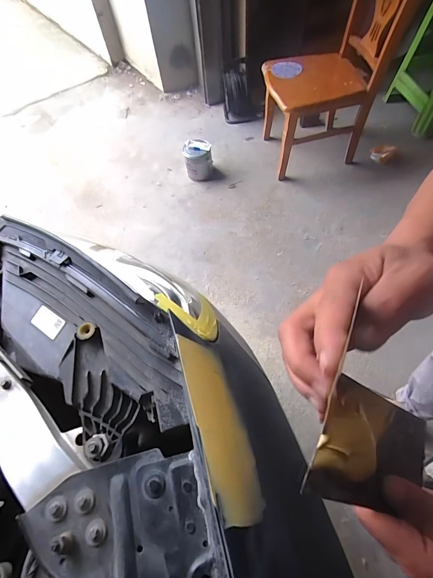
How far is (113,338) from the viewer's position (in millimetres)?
401

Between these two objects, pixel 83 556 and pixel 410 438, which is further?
pixel 83 556

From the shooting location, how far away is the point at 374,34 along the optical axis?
135.4cm

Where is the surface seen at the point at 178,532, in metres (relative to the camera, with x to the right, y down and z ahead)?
(-0.035, 0.224, 0.286)

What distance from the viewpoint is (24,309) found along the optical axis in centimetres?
47.5

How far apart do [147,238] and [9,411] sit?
1.212 metres

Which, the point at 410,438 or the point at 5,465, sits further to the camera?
the point at 5,465

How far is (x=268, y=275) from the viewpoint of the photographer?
1.401 m

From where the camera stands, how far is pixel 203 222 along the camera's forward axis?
154.7 centimetres

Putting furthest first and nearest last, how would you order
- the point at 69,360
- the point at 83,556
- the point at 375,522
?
the point at 69,360
the point at 83,556
the point at 375,522

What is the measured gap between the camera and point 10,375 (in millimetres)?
414

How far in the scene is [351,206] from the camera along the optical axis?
1.423 metres

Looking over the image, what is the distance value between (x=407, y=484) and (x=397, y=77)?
237.8 cm

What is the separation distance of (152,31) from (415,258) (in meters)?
2.315

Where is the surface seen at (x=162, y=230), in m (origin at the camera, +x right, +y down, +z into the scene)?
(-0.276, -0.295, 1.541)

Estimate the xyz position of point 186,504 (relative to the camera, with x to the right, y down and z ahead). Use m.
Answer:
(-0.030, 0.205, 0.295)

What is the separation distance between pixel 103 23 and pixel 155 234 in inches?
70.32

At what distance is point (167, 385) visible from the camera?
0.353m

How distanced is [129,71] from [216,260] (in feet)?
6.249

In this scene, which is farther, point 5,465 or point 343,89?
point 343,89

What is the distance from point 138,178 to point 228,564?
1812mm

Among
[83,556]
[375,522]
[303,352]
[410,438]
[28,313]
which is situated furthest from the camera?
[28,313]

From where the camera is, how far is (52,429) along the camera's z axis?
361mm
